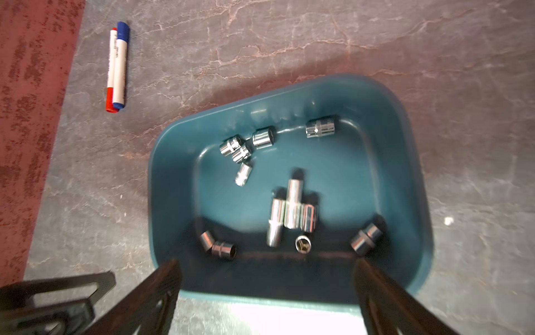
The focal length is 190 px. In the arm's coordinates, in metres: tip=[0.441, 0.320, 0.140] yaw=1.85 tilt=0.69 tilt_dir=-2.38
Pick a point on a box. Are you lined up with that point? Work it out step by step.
Box: at (153, 191)
Going straight down, the gripper lands at: (301, 231)
Error right in the image ≈ -0.151 m
Error up in the image ≈ 0.036 m
Image right, in the arm's axes = (cos(yaw), sin(yaw)) = (cos(1.85), sin(1.85)) = (-0.276, 0.961)
Image up, in the arm's axes = (-sin(yaw), cos(yaw)) = (-0.961, -0.276)
Move = error right × image right + error up × image up = -0.151 × (-0.276, 0.961) + 0.036 × (-0.961, -0.276) = (0.007, -0.155) m
Goal = tip + move = (0.441, 0.320) + (0.007, -0.155) = (0.448, 0.165) m
Length of the move = √(0.007² + (-0.155)²) = 0.155 m
Lined up (within 0.02 m)? 0.155 ≥ 0.02, so no
